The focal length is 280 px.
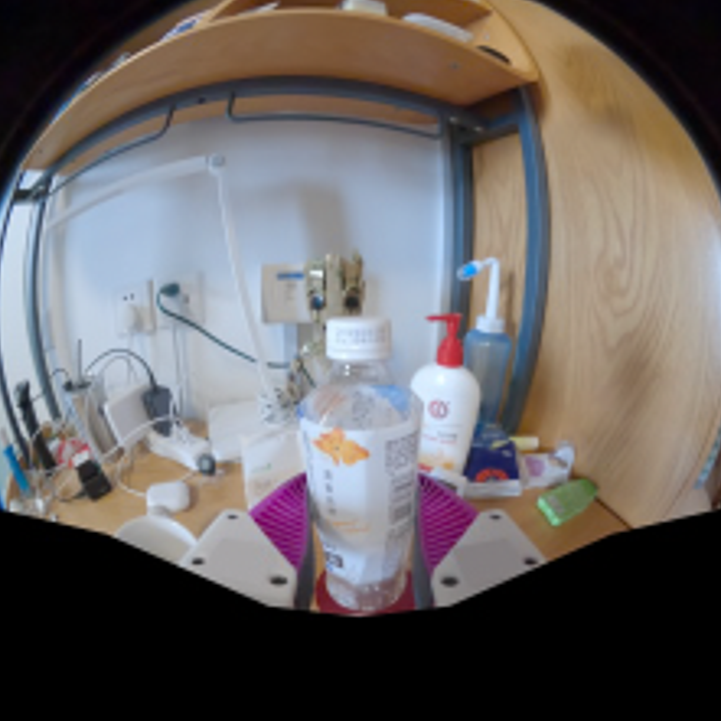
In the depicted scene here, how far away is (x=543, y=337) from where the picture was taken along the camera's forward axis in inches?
13.23

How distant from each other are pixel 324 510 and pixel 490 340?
30.5cm

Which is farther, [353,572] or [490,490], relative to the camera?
[490,490]

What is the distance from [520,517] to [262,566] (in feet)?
0.964

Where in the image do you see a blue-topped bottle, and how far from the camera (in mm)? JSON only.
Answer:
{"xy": [487, 321], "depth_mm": 343}

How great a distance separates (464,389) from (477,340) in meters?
0.104

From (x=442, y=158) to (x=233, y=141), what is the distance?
36.2cm

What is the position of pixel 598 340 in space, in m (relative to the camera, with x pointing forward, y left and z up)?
(0.249, -0.286, 0.022)

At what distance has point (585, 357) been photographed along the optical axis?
271 mm

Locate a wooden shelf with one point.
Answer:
(321, 60)

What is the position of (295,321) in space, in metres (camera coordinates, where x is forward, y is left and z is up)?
(0.388, 0.091, 0.054)

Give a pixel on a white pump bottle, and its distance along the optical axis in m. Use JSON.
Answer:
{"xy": [448, 399], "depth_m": 0.270}

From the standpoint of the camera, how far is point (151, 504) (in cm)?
21.7

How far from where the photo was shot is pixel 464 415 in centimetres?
27.4

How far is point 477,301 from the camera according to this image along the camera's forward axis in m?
0.457

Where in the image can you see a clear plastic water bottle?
[357, 435]

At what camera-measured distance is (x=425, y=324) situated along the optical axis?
1.682ft

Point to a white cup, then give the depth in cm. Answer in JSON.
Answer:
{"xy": [269, 458], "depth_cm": 25.5}

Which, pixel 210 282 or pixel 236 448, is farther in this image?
pixel 210 282

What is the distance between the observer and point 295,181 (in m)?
0.364

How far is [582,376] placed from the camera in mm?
278

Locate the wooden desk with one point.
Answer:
(109,517)

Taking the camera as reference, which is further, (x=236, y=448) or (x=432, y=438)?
(x=236, y=448)
